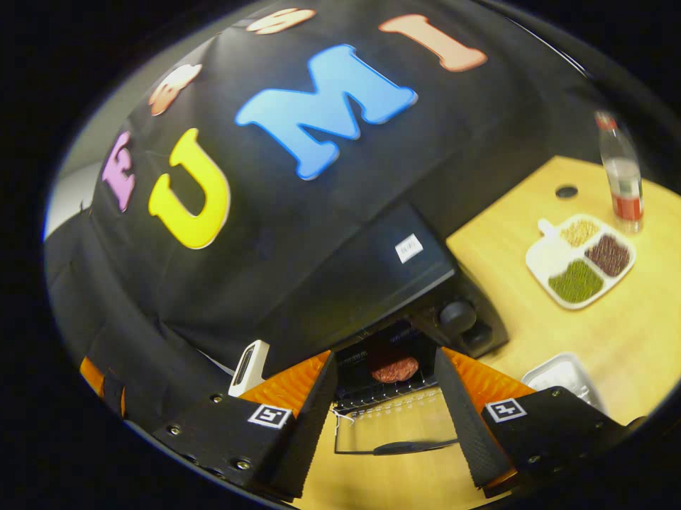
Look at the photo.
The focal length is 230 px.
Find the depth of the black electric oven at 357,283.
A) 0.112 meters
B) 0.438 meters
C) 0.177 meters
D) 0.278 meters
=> D
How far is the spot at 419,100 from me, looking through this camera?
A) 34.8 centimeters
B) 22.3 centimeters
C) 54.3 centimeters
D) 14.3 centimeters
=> A
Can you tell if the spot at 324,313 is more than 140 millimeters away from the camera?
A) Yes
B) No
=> A
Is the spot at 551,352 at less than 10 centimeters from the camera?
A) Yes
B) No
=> B
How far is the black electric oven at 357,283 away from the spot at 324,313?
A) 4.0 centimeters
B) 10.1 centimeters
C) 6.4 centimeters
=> C
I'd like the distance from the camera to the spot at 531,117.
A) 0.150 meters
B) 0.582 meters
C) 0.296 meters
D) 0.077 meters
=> C
